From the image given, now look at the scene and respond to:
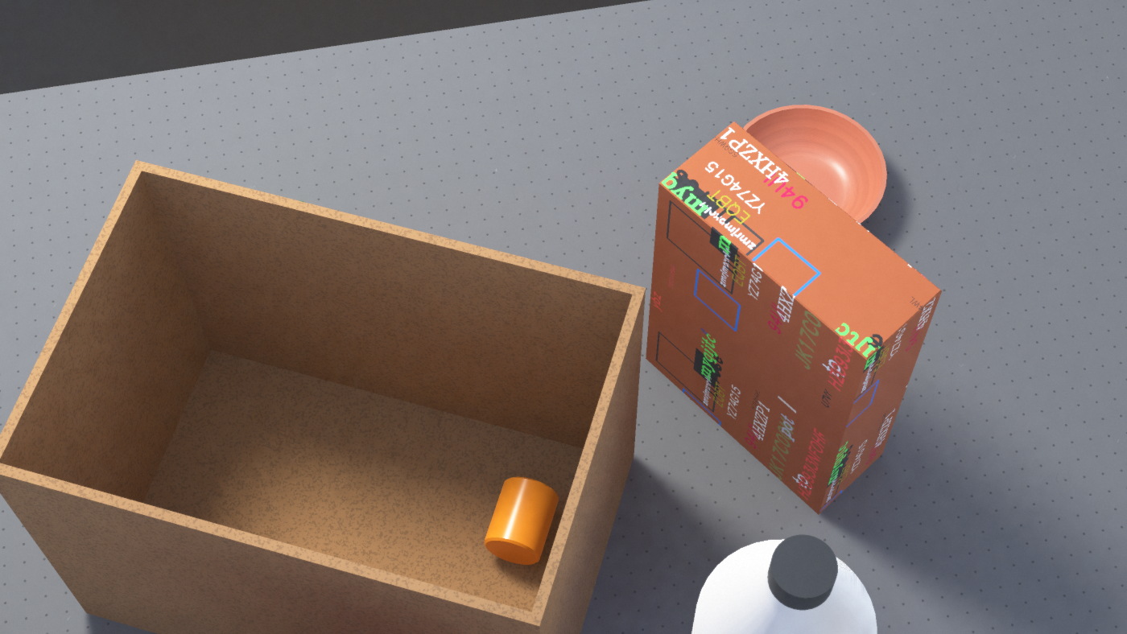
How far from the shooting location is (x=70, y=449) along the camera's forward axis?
1.001 meters

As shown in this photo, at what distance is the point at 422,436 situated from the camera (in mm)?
1158

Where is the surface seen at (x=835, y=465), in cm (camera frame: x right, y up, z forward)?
(16.5, -9.0, 106.9)

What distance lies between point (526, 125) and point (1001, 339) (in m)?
0.369

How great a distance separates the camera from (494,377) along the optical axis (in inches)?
43.31

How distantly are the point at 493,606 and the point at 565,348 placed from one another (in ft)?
0.686

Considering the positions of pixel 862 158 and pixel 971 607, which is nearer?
pixel 971 607

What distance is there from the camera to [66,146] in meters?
1.275

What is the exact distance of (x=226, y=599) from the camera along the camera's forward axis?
3.242ft

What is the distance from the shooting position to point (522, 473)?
1.145 m

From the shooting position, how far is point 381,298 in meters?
1.051

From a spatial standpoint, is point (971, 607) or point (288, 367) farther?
point (288, 367)

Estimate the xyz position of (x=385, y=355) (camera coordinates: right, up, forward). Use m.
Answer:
(-0.113, -0.024, 1.118)

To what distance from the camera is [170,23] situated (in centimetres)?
236.1

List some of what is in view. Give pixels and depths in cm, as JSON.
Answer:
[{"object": "box", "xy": [782, 315], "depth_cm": 98.8}]

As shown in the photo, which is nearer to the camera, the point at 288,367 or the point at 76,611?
the point at 76,611

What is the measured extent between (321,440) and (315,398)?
3.1cm

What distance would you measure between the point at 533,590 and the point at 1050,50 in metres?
0.568
